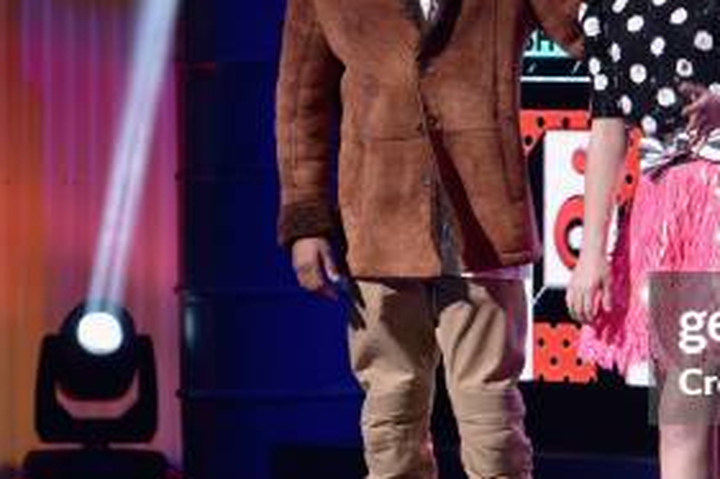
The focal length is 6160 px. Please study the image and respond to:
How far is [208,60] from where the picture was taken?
18577 millimetres

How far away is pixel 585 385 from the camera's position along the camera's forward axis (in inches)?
563

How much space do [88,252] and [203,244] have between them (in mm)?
1255

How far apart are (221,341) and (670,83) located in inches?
327

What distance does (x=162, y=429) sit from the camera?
20.0m

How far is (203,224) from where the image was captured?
18582 mm

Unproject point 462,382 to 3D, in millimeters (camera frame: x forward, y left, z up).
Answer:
(10679, -178, -249)

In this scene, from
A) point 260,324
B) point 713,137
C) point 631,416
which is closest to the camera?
point 713,137

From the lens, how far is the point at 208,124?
61.1 feet

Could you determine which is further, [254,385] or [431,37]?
[254,385]

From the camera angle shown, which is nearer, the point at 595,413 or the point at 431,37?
the point at 431,37

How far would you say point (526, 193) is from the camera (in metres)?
10.7

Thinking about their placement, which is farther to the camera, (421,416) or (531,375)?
(531,375)

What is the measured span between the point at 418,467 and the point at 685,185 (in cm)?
99

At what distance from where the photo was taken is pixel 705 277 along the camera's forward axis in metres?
10.1

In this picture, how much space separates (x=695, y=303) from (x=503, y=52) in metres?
0.83

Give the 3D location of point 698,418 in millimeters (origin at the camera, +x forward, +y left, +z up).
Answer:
(10111, -555, -295)

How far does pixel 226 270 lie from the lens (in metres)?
18.4

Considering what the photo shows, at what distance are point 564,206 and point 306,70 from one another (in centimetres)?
321

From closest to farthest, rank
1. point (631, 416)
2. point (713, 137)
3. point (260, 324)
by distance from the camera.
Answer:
point (713, 137) → point (631, 416) → point (260, 324)

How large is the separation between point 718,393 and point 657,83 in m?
0.53

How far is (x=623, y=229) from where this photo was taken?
411 inches

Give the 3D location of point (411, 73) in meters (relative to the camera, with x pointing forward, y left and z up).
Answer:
(10.70, -0.09, 0.29)
